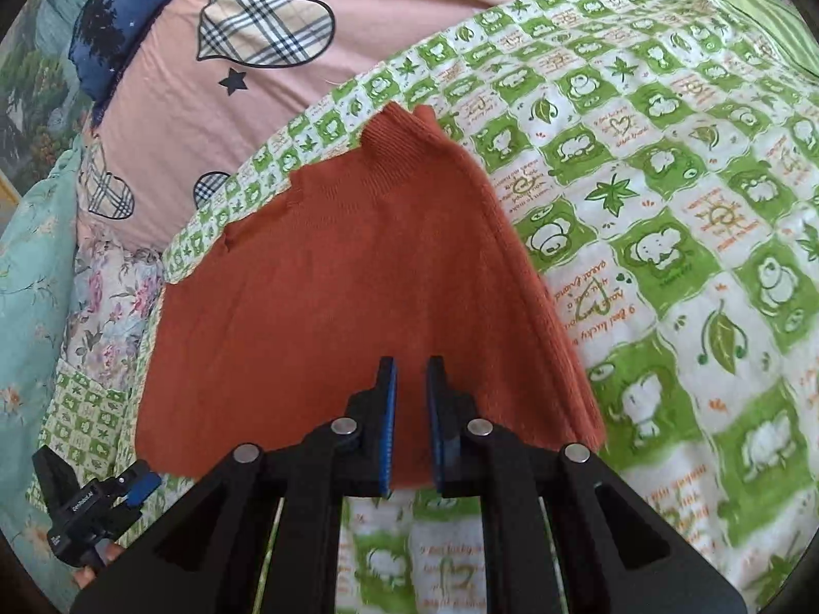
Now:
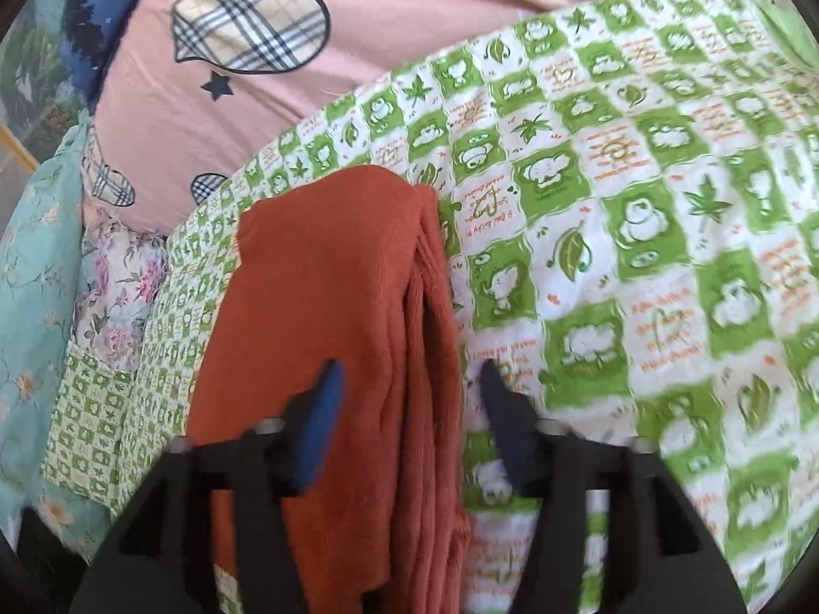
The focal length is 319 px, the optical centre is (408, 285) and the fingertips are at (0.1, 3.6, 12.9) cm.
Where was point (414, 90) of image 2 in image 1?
[405, 68]
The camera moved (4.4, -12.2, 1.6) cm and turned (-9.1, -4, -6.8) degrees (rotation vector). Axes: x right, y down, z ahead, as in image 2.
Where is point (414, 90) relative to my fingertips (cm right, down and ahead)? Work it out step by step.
Match in image 1: (405, 68)
Lens distortion: too large to triangulate
Depth ≈ 24.6 cm
Right of the camera ≈ 0.5 cm
Down from the camera ≈ -17.4 cm
Offset = (right, down, depth) − fingertips = (0.5, -17.4, 24.6) − (0.1, 3.6, 12.9) = (0.4, -21.0, 11.7) cm
Is that point where the fingertips would close? no
